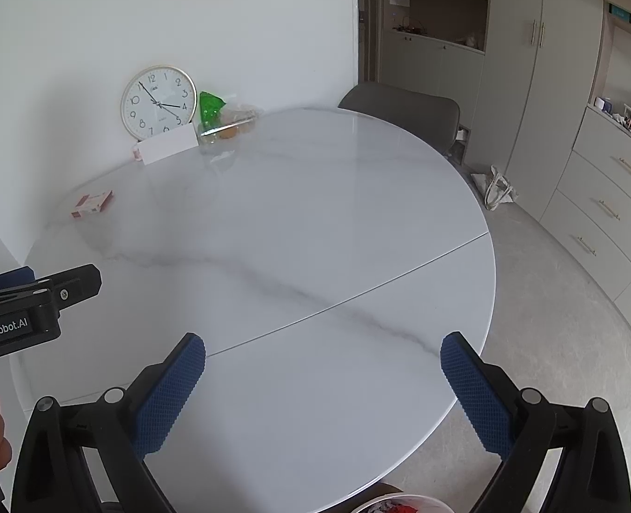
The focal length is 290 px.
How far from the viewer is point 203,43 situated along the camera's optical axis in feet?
2.160

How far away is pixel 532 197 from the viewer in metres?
1.471

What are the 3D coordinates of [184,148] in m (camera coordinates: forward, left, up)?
(0.794, 0.416, 0.341)

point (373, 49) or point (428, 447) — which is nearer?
point (428, 447)

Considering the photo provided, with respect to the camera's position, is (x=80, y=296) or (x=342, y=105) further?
(x=342, y=105)

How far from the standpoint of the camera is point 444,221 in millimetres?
517

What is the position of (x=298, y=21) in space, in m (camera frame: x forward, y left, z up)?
(0.726, 0.062, 0.792)

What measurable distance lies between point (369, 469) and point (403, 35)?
274.1 centimetres

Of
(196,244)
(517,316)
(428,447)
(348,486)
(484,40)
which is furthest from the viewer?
(484,40)

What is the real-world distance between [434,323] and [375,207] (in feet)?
0.869

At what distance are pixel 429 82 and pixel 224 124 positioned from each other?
6.224 ft

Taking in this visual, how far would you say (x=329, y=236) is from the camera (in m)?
0.507

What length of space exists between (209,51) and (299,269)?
2.518 feet

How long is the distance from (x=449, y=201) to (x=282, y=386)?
488 millimetres

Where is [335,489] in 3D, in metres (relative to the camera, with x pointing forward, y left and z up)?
(0.242, -0.020, -0.261)

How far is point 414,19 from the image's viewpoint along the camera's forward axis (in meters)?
1.818

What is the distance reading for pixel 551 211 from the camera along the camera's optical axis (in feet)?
4.458

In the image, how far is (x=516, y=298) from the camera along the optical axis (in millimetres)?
1189

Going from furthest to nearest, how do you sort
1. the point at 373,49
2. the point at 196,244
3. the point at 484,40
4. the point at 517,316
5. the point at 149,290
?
the point at 373,49 > the point at 484,40 > the point at 517,316 > the point at 196,244 > the point at 149,290

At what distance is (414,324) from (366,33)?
9.560 feet

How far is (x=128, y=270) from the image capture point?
47.6cm

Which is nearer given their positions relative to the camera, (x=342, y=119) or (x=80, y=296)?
(x=80, y=296)

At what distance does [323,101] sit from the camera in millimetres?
1000
